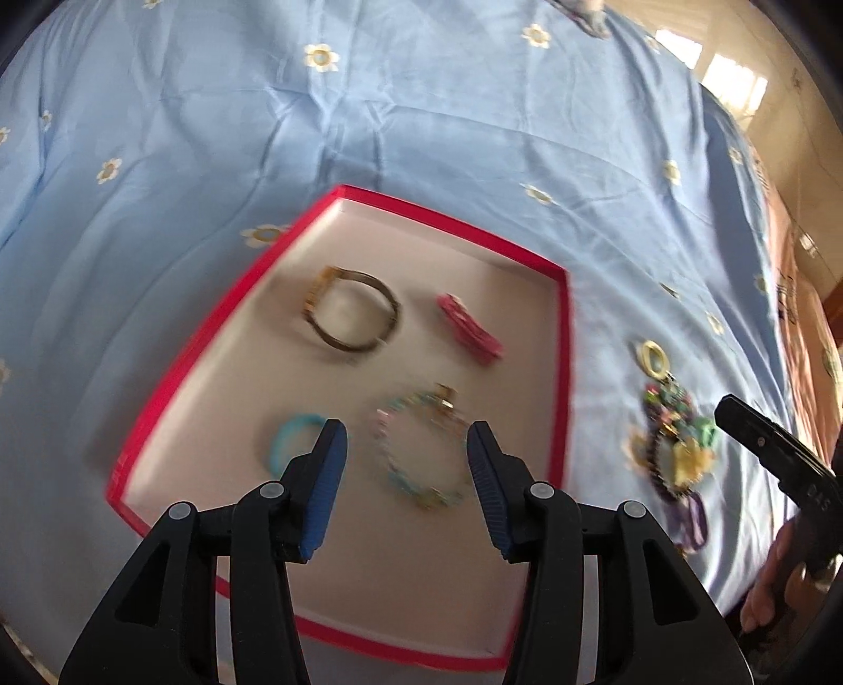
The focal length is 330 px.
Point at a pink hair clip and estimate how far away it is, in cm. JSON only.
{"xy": [469, 334], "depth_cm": 20.9}
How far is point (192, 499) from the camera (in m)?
0.126
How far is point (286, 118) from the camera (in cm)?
30.4
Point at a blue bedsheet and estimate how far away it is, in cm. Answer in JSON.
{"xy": [165, 207], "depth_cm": 24.8}
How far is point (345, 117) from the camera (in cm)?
32.1
